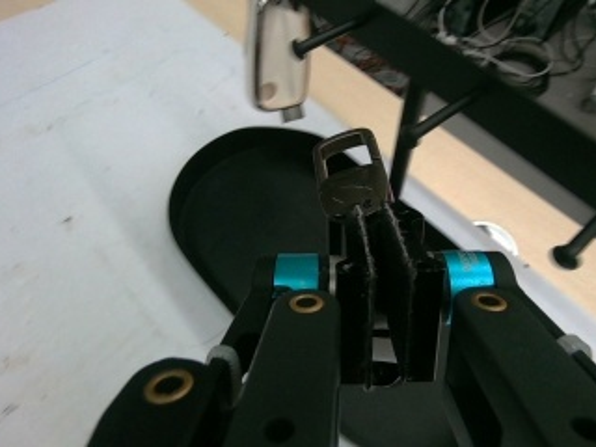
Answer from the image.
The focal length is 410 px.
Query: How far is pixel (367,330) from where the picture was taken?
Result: That's 0.082 metres.
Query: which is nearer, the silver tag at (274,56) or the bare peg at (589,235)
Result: Pretty sure it's the bare peg.
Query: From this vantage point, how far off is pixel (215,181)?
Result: Roughly 0.363 metres from the viewpoint.
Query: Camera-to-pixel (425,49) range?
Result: 0.170 metres from the camera.
